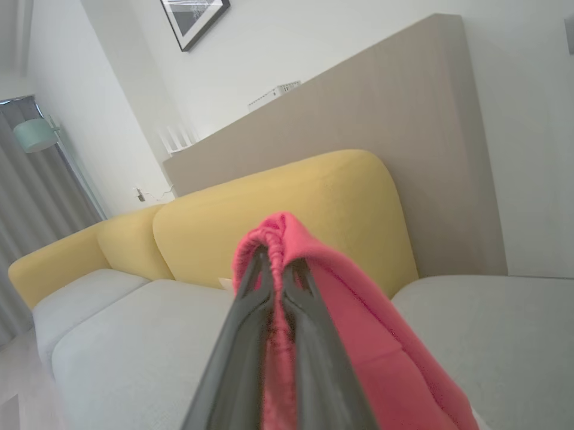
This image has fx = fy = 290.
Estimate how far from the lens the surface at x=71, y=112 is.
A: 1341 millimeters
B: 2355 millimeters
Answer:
B
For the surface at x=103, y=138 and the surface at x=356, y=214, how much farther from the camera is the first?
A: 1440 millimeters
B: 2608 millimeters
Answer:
A
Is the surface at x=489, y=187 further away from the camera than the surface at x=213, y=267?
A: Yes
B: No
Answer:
B
